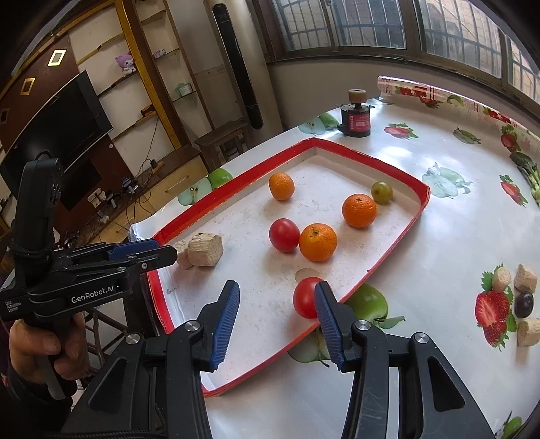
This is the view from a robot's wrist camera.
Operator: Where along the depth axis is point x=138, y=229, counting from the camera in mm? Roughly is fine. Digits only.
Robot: 269
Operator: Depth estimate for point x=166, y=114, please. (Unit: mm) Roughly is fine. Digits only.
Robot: 1493
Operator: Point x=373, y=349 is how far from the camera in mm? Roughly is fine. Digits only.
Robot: 61
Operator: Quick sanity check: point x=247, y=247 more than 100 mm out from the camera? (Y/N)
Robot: Y
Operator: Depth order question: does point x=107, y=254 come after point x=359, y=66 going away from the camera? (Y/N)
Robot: N
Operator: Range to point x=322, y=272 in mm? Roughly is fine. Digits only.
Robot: 186
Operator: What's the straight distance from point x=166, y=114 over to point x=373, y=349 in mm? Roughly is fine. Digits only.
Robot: 2093
